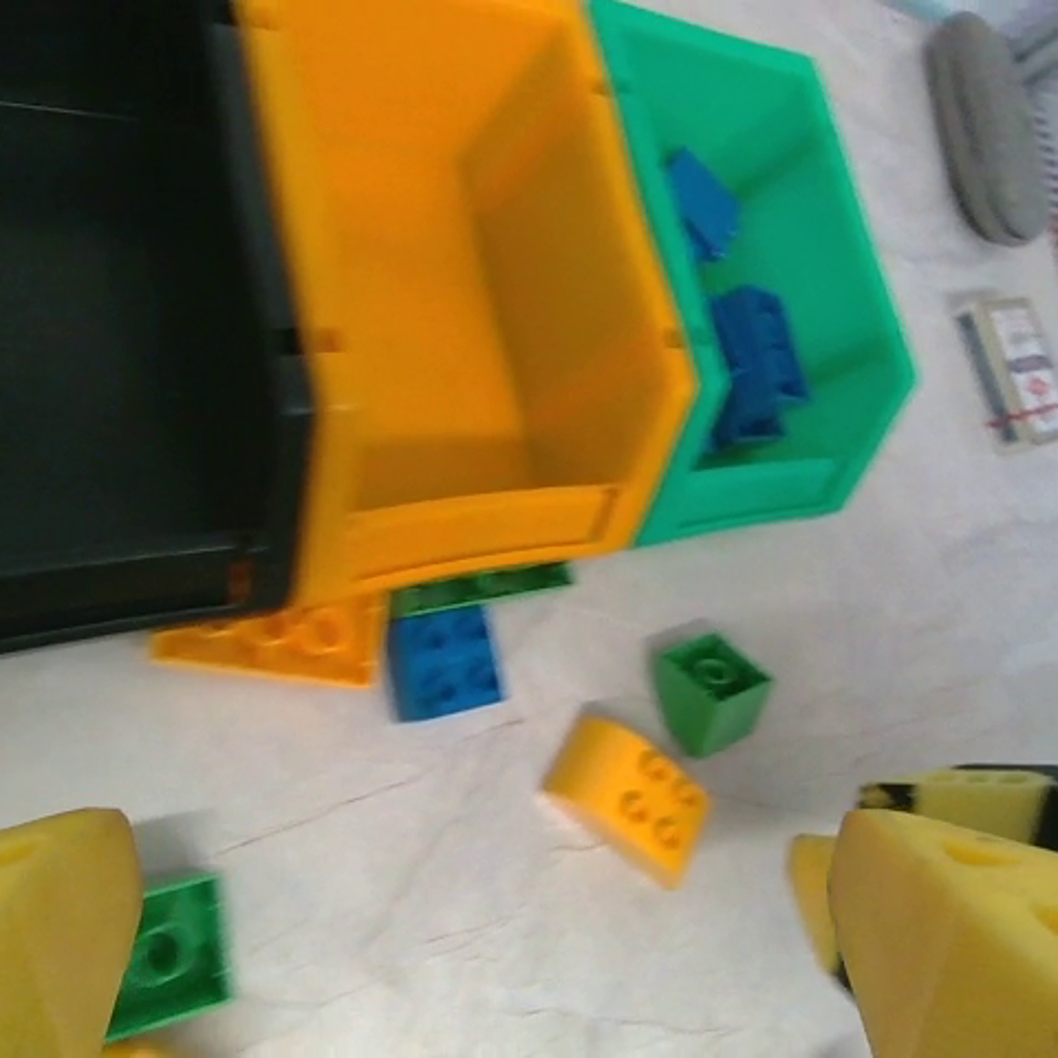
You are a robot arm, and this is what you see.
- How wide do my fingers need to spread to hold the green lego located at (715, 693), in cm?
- around 3.9 centimetres
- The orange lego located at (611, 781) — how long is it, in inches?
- around 2.2 inches
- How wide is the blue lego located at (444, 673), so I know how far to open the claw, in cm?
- around 3.4 centimetres
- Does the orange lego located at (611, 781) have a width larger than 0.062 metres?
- nope
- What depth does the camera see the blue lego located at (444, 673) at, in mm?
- around 268 millimetres
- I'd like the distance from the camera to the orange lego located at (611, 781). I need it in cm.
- around 29.1 centimetres
